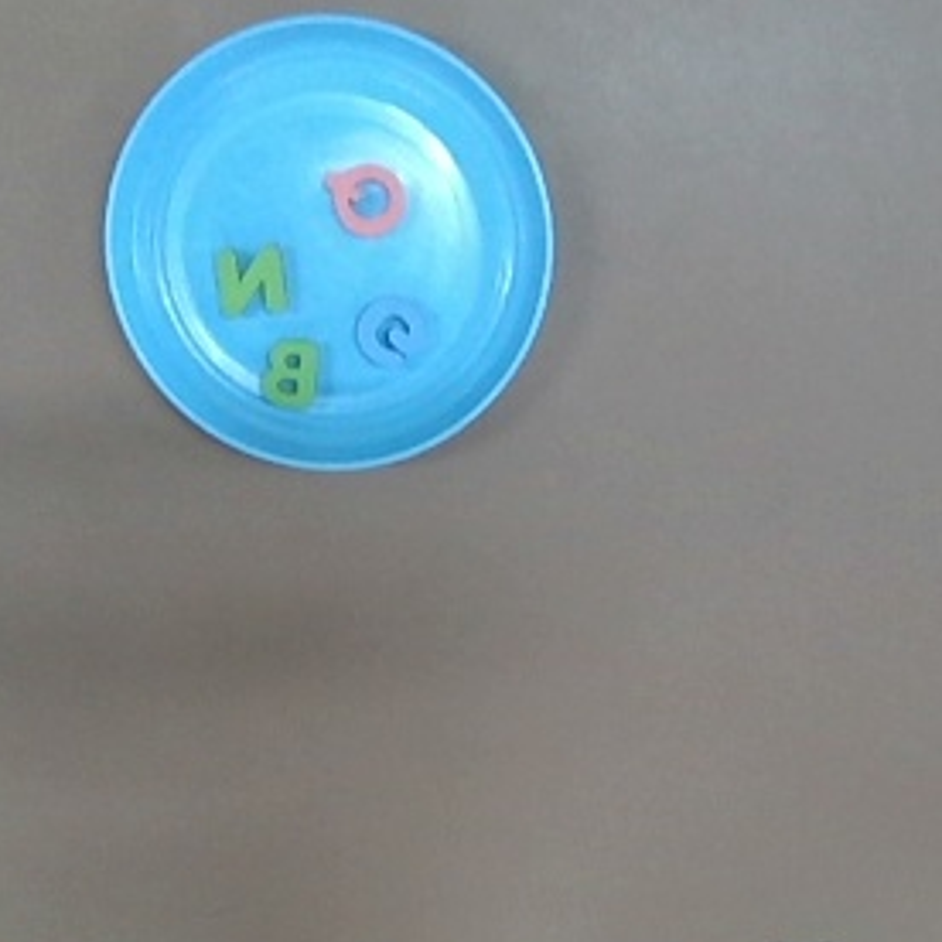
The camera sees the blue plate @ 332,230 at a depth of 60 centimeters.
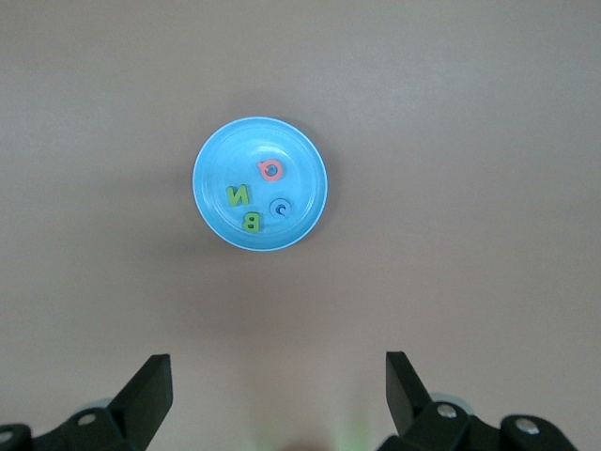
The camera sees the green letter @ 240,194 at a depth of 55 centimeters.
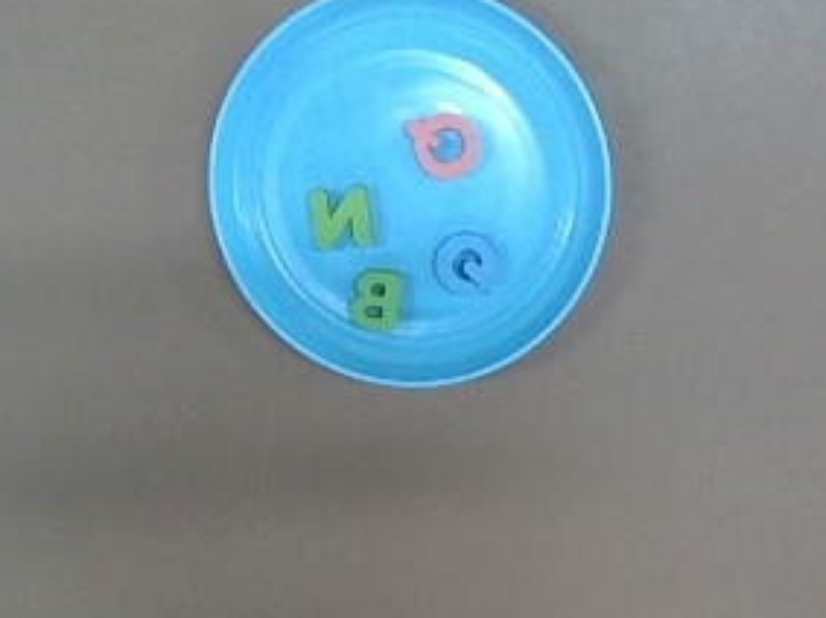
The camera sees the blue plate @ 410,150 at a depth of 57 centimeters.
